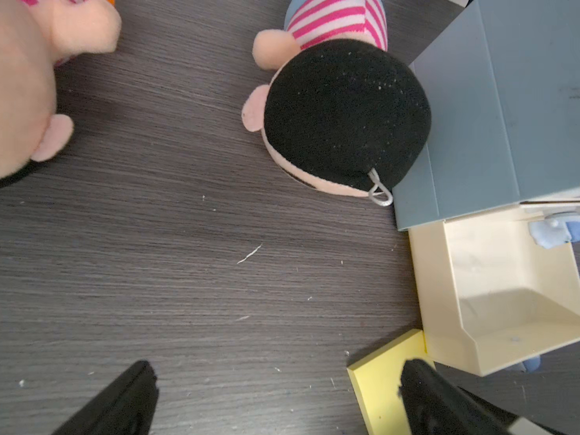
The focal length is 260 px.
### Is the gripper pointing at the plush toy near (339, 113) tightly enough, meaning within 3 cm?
No.

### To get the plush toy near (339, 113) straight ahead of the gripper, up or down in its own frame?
Up.

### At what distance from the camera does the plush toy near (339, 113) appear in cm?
About 15.0 cm.

